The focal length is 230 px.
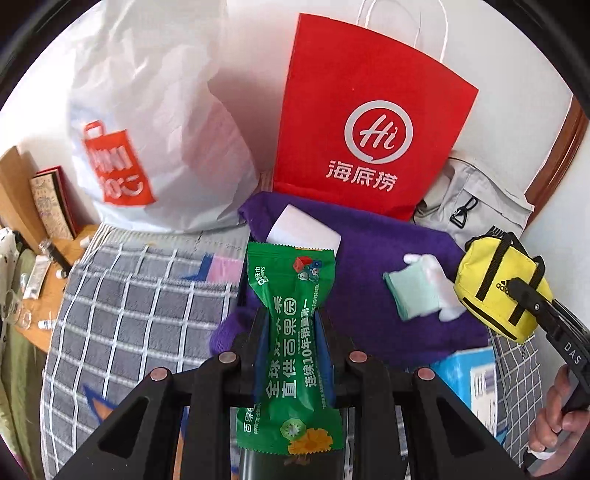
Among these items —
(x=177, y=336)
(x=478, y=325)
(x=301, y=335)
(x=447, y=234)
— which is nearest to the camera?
(x=301, y=335)

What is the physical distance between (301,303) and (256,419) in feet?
0.220

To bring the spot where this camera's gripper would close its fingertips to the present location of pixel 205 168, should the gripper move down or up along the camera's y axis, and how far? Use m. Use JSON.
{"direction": "up", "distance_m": 0.120}

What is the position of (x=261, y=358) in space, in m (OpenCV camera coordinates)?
(-0.012, 0.042, 0.086)

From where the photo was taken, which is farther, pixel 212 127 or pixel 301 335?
pixel 212 127

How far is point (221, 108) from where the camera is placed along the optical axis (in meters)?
0.186

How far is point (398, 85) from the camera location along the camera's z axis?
16.8cm

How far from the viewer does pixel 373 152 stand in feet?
0.793

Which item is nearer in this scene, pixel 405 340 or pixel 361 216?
pixel 405 340

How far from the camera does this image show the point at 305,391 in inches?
3.67

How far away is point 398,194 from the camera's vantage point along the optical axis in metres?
0.289

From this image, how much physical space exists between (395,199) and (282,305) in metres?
0.259

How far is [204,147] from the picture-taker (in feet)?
0.588

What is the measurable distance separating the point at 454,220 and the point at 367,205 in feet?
0.557

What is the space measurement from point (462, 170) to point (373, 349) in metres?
0.301

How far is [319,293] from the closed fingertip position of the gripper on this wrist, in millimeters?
21

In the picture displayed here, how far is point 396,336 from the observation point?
242 mm

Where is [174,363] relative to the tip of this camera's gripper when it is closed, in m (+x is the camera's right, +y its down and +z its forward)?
(-0.117, 0.072, 0.058)

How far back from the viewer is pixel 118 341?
0.183m

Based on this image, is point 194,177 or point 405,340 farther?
point 405,340

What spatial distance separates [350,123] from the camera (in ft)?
0.704

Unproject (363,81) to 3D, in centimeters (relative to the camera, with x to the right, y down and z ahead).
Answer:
(7.3, -17.9, 17.2)

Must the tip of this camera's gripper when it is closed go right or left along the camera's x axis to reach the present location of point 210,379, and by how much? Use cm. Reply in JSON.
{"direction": "left", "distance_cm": 2.7}

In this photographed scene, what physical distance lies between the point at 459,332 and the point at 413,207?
0.202 m

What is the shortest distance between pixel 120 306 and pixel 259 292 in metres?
0.201

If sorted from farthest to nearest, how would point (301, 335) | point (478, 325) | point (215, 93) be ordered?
point (215, 93) > point (478, 325) > point (301, 335)

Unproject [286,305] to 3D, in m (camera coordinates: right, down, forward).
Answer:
(-0.003, 0.027, 0.121)
